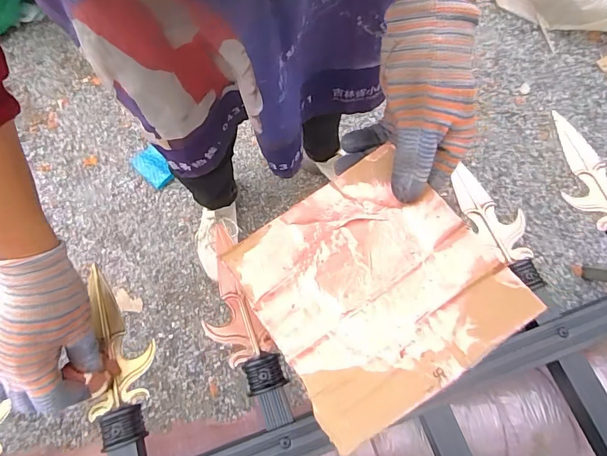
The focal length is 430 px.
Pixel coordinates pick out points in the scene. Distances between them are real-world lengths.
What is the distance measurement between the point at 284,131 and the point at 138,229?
731 mm

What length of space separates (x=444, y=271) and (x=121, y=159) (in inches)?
40.90

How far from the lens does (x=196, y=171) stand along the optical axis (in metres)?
0.614

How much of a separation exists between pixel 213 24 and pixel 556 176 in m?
1.136

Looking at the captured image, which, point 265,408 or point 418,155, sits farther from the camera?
point 265,408

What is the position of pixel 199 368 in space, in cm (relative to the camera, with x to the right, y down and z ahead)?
(-23.7, 31.3, 99.0)

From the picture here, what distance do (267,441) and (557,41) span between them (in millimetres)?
1378

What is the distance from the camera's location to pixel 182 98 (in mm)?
473

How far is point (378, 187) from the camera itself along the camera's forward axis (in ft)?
1.035

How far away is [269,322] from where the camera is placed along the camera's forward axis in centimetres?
31.2

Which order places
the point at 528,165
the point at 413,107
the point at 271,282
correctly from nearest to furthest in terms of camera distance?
the point at 413,107
the point at 271,282
the point at 528,165

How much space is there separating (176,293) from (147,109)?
65.5 centimetres

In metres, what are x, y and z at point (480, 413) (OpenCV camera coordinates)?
(0.173, 0.181, 0.456)

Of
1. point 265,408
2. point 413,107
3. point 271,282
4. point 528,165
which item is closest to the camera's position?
point 413,107

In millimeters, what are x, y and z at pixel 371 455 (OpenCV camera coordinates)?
(63, 213, 434)

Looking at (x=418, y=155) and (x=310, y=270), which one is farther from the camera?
(x=310, y=270)

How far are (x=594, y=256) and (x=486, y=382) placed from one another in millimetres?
885

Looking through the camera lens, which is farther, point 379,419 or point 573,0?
point 573,0

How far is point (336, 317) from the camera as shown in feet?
1.030

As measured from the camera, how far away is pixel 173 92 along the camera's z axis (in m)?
0.457

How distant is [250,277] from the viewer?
0.319 meters

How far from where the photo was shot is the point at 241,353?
0.422 meters

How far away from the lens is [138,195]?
1102 mm
